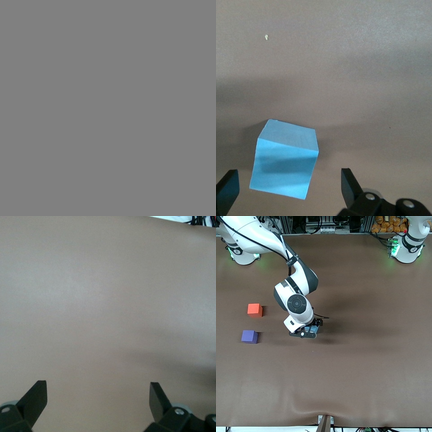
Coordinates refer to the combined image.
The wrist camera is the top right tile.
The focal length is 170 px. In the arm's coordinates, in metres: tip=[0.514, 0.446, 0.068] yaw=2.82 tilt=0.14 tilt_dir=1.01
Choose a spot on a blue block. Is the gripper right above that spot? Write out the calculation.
Blue block: pixel (285, 158)
Spot straight below the gripper: (290, 169)
Gap right in the image: about -0.005 m
Gap up in the image: about 0.011 m
Image right, in the arm's axes = (cos(yaw), sin(yaw)) = (cos(2.82), sin(2.82)) = (-0.949, 0.316)
Image up, in the arm's axes = (-sin(yaw), cos(yaw)) = (-0.316, -0.949)
Move = gap right * image right + gap up * image up = -0.005 * (-0.949, 0.316) + 0.011 * (-0.316, -0.949) = (0.001, -0.012) m
Goal = tip + move = (0.514, 0.446) + (0.001, -0.012) = (0.515, 0.434) m
Distance to move = sqrt(0.001^2 + (-0.012)^2) = 0.012 m
Lined up (within 0.02 m)? 0.012 < 0.02, so yes
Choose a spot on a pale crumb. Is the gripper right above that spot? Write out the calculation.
Pale crumb: pixel (266, 37)
Spot straight below the gripper: (290, 169)
Gap right in the image: about -0.029 m
Gap up in the image: about 0.128 m
Image right, in the arm's axes = (cos(yaw), sin(yaw)) = (cos(2.82), sin(2.82)) = (-0.949, 0.316)
Image up, in the arm's axes = (-sin(yaw), cos(yaw)) = (-0.316, -0.949)
Move = gap right * image right + gap up * image up = -0.029 * (-0.949, 0.316) + 0.128 * (-0.316, -0.949) = (-0.013, -0.131) m
Goal = tip + move = (0.514, 0.446) + (-0.013, -0.131) = (0.501, 0.315) m
Distance to move = sqrt((-0.013)^2 + (-0.131)^2) = 0.132 m
Lined up (within 0.02 m)? 0.132 >= 0.02, so no
